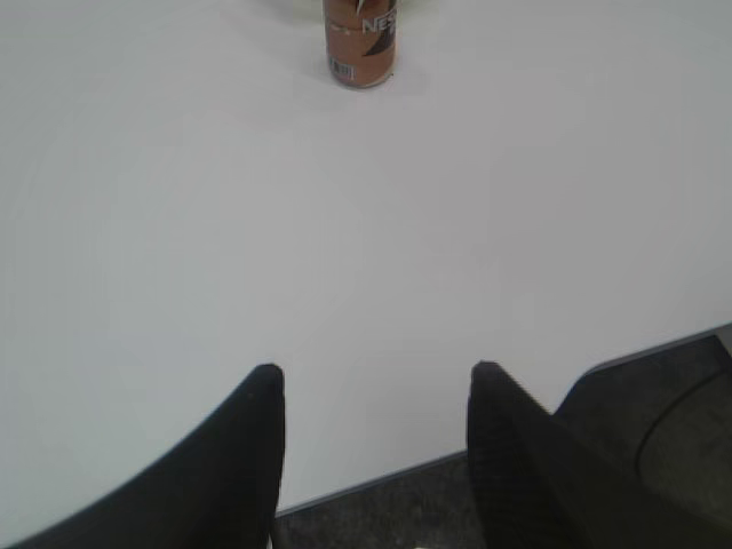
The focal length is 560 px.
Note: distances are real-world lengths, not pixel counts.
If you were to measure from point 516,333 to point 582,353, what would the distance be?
0.141ft

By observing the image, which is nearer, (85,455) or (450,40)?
(85,455)

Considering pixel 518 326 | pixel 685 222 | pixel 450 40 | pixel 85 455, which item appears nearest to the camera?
pixel 85 455

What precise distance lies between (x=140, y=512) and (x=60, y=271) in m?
0.37

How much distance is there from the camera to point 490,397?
0.10 metres

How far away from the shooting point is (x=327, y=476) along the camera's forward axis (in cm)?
32.5

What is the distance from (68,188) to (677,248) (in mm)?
451

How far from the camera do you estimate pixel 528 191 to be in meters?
0.43

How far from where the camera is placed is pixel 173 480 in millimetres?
76

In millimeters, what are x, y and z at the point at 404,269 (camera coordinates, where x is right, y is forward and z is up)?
(26, 395, -10)

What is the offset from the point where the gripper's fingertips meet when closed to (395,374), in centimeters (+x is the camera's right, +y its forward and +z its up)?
(1.5, 23.5, -4.4)

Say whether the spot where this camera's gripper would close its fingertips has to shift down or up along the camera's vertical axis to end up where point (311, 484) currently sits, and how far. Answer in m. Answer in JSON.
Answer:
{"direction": "down", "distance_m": 0.100}

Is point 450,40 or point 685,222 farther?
point 450,40

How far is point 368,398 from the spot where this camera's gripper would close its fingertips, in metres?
0.23

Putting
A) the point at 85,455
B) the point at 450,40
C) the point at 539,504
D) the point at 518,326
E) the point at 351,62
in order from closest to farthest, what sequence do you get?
1. the point at 539,504
2. the point at 85,455
3. the point at 518,326
4. the point at 351,62
5. the point at 450,40

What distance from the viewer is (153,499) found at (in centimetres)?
7.1

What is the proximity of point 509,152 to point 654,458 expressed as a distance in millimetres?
874

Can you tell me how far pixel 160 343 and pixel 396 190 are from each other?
200mm

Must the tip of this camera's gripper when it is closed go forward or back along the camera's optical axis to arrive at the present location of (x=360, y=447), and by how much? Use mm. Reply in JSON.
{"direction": "forward", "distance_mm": 213}

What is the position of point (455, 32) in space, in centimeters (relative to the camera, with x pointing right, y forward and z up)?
(8.2, 52.6, 20.7)

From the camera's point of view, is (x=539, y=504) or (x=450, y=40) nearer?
(x=539, y=504)

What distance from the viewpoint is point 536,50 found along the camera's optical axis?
20.23 inches

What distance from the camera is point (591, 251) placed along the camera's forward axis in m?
0.40

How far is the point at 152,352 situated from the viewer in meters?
0.36

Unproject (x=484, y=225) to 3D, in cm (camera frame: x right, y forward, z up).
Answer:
(8.6, 41.4, 2.1)

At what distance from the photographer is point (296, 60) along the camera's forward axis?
1.659 ft

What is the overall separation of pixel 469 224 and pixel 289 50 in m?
0.24
